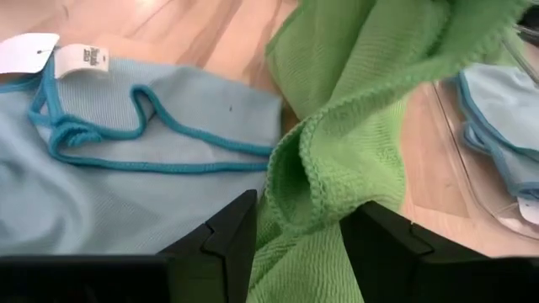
Considering the white tag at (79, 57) and the light blue towel at (79, 209), the object farther from the gripper's fingertips is the white tag.
The horizontal direction the green cloth at (322, 67) must move in the image to reach the light blue towel at (79, 209) is left.
The vertical direction in the image that takes the gripper toward the green cloth at (322, 67) is up.
